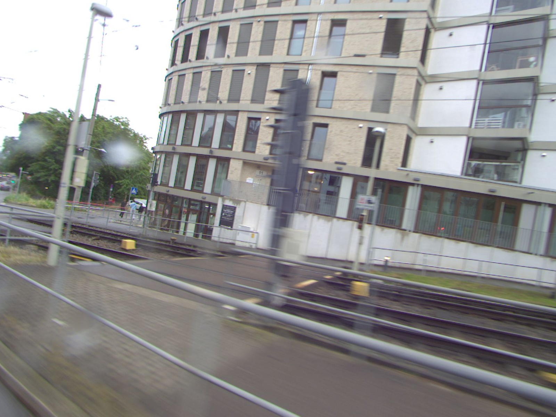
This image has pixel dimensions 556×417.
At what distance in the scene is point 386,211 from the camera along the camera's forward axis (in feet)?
59.0

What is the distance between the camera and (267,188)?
69.7 ft

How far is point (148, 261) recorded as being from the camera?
9888 millimetres

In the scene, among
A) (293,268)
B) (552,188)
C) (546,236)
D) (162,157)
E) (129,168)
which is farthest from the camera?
(129,168)

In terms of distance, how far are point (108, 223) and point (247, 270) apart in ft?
55.5

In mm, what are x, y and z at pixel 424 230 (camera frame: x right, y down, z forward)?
(6573, 956, 15248)

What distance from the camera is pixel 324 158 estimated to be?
19136 mm

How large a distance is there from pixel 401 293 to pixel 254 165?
13.2 meters

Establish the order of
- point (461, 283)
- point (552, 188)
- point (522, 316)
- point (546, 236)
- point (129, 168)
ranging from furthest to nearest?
point (129, 168), point (552, 188), point (546, 236), point (461, 283), point (522, 316)

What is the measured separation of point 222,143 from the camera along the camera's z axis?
72.2 ft

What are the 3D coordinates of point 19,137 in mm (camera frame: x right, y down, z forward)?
(-47077, -12390, 63870)

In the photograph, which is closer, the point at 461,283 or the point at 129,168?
the point at 461,283

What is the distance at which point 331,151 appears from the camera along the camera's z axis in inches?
749

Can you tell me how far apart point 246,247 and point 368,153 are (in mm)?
8109

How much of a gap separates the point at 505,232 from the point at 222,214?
45.4ft

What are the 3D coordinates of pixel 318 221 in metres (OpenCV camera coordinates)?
(1.97, 0.60, 16.65)

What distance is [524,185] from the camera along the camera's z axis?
1617 centimetres

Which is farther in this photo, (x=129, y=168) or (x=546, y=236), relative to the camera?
(x=129, y=168)

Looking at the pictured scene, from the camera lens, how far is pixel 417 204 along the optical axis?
17501 mm

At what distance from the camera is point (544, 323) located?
7900 mm

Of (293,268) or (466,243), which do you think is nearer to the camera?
(293,268)

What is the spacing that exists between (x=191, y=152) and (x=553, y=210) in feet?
67.1

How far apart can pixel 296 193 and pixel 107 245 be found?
33.3ft
